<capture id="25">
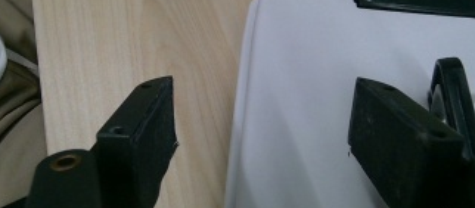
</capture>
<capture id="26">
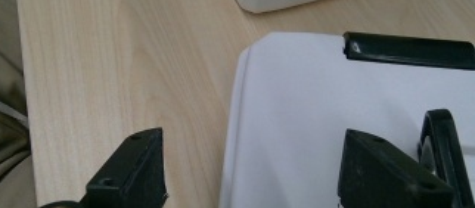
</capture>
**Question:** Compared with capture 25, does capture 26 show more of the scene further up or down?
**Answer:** up

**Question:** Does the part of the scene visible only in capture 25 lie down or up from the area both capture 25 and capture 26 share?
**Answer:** down

